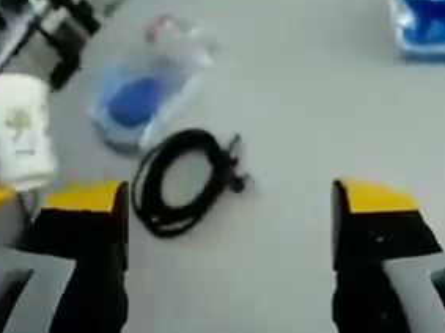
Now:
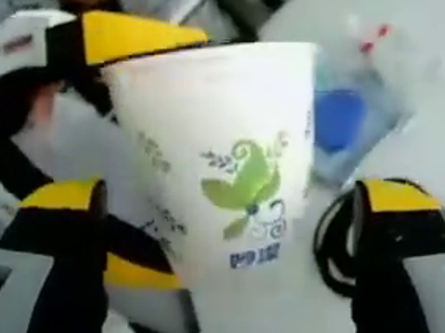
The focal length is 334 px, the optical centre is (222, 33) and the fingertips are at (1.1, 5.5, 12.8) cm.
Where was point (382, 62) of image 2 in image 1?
[166, 44]
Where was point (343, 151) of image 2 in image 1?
[142, 123]
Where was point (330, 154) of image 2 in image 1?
[131, 128]
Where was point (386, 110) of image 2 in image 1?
[176, 84]
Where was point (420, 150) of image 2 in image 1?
[207, 106]
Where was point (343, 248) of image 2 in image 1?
[160, 201]
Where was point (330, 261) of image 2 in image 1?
[153, 216]
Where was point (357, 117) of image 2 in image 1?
[155, 95]
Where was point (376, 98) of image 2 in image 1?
[169, 77]
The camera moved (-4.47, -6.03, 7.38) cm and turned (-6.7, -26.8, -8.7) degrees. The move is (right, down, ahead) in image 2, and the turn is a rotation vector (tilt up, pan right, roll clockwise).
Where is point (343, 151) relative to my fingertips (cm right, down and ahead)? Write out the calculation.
Match in image 1: (142, 123)
Lens distortion: too large to triangulate
Estimated depth ≈ 30.6 cm
Right of the camera ≈ 12.2 cm
Down from the camera ≈ 12.0 cm
From the fingertips = (right, down, depth) - fingertips = (12.2, 12.0, 30.6) - (1.1, 5.5, 12.8) = (11.1, 6.5, 17.8) cm
Would closing now pinch that exact spot? no
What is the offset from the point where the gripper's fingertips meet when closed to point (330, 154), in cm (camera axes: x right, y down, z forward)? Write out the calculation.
Match in image 1: (131, 128)
Lens distortion: too large to triangulate
Estimated depth ≈ 31.4 cm
Right of the camera ≈ 11.1 cm
Down from the camera ≈ 12.5 cm
From the fingertips = (right, down, depth) - fingertips = (11.1, 12.5, 31.4) - (1.1, 5.5, 12.8) = (10.0, 7.0, 18.6) cm
Would closing now pinch that exact spot? no
